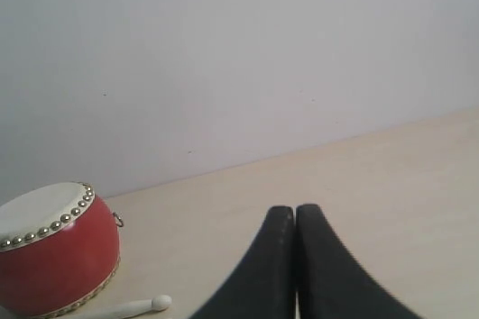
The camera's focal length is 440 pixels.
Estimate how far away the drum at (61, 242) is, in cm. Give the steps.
Actual span: about 13.8 cm
Edge pixels: (61, 183), (61, 313)
Span in the image = 313 - 183 = 130 px
Depth = focal length * actual span / span in the image = 440 * 13.8 / 130 = 46.7 cm
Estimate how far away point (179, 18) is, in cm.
60.2
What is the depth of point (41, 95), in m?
0.623
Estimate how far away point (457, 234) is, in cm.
45.2
